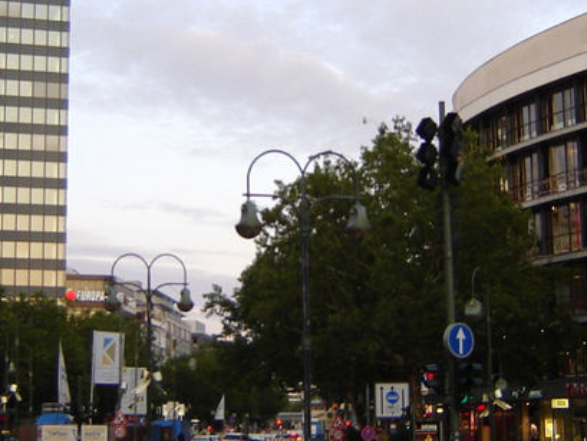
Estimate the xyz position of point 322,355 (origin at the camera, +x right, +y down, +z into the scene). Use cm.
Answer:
(134, 629, 5976)

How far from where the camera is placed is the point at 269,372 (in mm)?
66636

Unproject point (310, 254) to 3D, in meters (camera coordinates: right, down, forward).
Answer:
(0.86, 1.71, 63.50)

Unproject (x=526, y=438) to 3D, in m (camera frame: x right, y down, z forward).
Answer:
(14.31, 13.40, 78.92)

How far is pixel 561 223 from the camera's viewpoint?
7449 centimetres

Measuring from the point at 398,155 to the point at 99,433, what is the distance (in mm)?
19635

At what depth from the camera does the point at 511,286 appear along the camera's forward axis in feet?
202

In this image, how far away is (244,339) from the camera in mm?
69323

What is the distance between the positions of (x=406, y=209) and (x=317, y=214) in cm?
468

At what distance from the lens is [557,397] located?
73.8 metres

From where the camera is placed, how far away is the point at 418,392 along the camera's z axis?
61.0 meters

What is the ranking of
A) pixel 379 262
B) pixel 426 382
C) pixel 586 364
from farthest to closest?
pixel 586 364 → pixel 379 262 → pixel 426 382

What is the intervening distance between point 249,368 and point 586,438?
19561mm

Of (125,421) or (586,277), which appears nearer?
(125,421)

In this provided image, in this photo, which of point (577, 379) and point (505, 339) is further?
point (577, 379)

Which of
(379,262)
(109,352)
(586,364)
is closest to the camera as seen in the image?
(109,352)

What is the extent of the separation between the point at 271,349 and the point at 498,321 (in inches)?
482

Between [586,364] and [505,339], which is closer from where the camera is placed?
[505,339]

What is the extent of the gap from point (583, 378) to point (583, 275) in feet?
19.1

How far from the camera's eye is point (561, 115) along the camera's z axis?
74539 mm

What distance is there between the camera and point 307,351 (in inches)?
1218

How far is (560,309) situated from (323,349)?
1286 cm

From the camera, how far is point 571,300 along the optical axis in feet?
240
